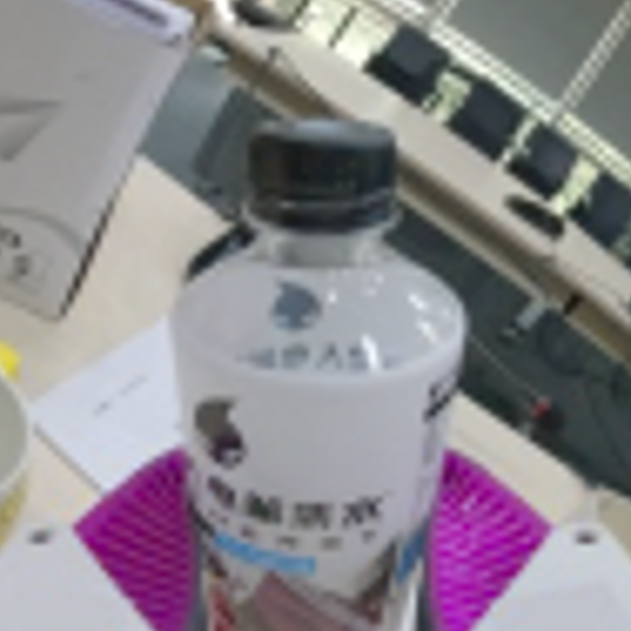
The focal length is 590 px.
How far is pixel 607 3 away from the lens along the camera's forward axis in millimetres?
3990

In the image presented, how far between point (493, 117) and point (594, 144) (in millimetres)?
1145

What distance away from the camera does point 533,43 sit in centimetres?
430.3

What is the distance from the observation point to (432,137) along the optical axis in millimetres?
1978

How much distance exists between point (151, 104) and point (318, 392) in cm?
26.6

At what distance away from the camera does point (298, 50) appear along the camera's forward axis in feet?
6.293

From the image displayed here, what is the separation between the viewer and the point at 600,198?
14.511ft

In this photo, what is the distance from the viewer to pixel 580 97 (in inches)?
175.26

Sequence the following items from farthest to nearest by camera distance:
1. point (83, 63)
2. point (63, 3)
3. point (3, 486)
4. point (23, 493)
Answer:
point (83, 63), point (63, 3), point (23, 493), point (3, 486)

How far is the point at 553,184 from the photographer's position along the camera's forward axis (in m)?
4.475

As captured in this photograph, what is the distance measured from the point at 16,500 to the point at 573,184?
5.226 m

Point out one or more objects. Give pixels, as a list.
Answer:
- bottle (292, 412)

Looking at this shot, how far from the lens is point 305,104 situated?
5.228 ft

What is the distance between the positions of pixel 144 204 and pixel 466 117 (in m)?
4.195

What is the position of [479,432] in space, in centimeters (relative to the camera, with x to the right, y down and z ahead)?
(17.8, 13.3, 61.8)

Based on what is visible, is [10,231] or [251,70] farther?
[251,70]

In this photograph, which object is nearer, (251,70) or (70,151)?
(70,151)

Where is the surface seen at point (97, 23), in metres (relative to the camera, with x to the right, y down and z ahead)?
(-0.115, -0.147, 0.261)
